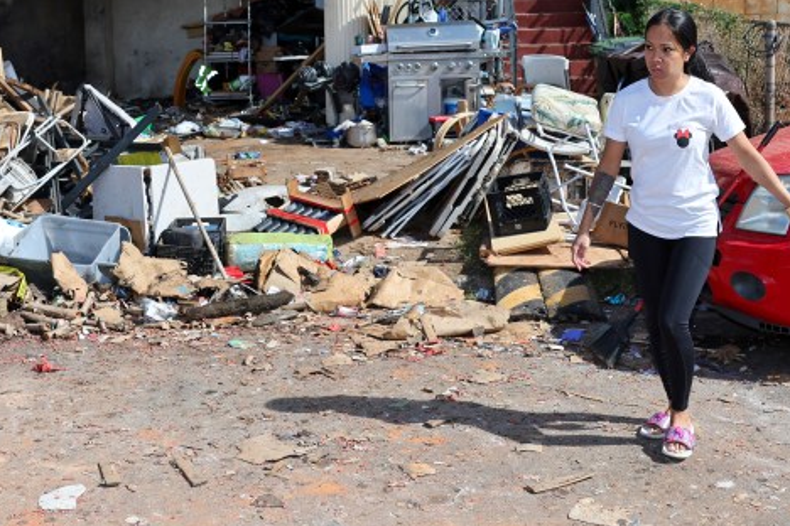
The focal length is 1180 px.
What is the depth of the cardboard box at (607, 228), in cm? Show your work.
Opposite edges: (609, 202), (609, 247)
Physical size ≈ 29.5 cm
Apparent size = 247 − 202 = 45 px
Distance = focal length × physical size / apparent size = 1180 × 29.5 / 45 = 773.6 cm
